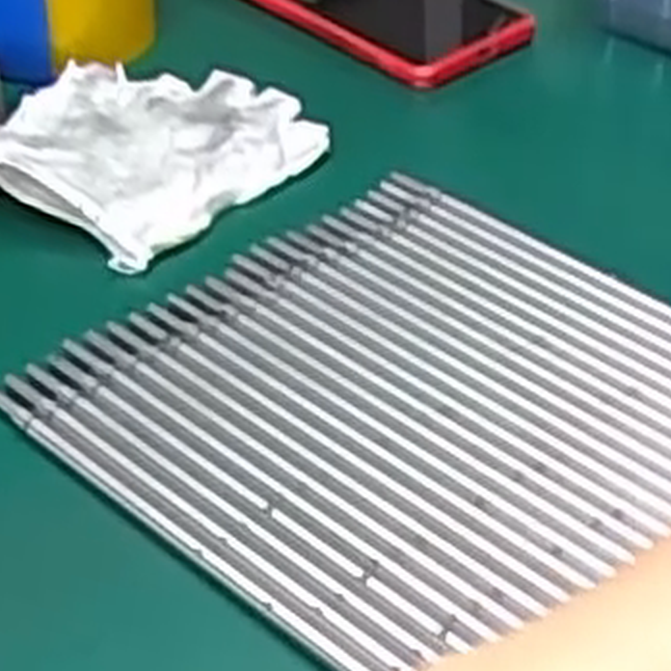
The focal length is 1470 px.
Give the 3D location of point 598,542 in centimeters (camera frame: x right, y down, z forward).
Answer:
(7.5, 6.0, 41.9)

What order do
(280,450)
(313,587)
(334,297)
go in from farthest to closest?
(334,297)
(280,450)
(313,587)

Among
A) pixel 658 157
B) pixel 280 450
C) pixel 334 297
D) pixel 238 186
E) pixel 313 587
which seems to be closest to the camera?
pixel 313 587

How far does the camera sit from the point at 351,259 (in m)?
0.527

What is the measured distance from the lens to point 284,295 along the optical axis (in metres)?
0.510

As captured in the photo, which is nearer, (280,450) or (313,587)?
(313,587)

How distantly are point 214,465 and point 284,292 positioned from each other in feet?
0.281

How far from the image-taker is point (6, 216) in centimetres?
54.5

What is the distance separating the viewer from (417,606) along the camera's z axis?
0.403 m

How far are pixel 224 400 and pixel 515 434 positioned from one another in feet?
0.304

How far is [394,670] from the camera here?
38.5 cm

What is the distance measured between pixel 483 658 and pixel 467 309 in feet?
0.691

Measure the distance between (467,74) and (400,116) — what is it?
0.047 metres

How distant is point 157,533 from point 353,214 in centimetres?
16.7

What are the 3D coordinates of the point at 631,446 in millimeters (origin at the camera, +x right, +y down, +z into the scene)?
(91, 34, 449)

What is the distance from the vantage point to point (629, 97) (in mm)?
651

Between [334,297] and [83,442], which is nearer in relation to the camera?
[83,442]

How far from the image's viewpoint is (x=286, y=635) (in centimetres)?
39.8

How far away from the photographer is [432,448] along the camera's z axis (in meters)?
0.450

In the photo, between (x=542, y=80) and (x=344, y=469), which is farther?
(x=542, y=80)

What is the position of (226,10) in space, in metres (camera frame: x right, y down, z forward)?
(-0.052, -0.155, 0.706)

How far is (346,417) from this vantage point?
460 millimetres

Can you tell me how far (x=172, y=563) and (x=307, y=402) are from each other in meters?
0.073
